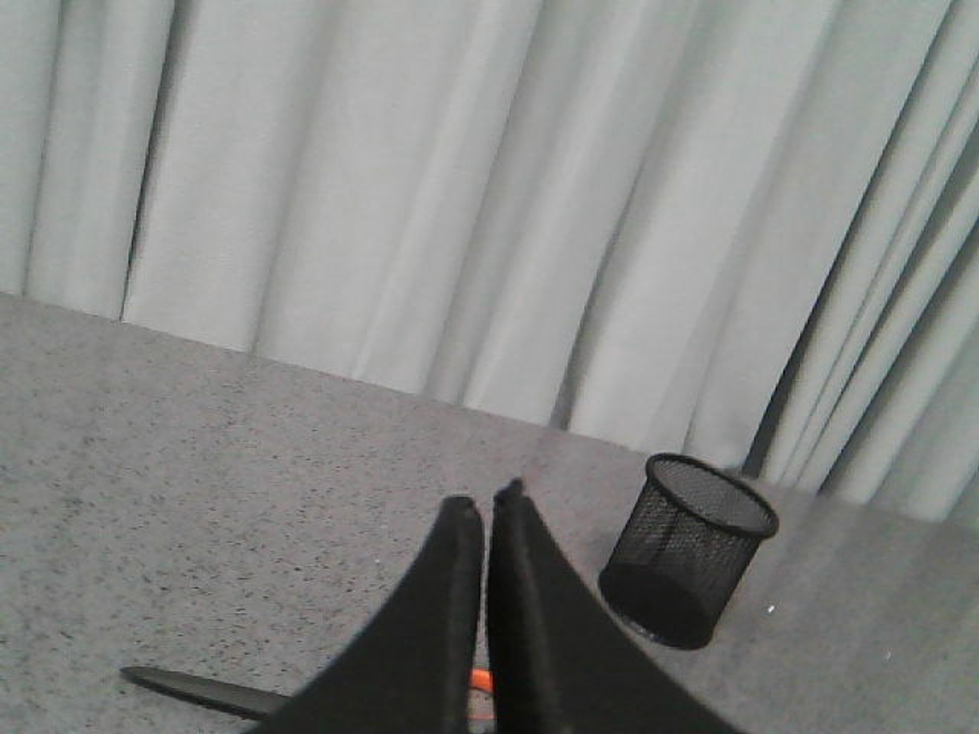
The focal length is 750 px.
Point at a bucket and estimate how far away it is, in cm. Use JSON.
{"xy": [689, 548], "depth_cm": 46.8}
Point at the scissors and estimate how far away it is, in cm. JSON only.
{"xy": [201, 693], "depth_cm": 32.9}
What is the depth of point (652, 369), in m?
0.74
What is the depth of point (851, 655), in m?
0.56
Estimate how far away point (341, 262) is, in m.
0.67
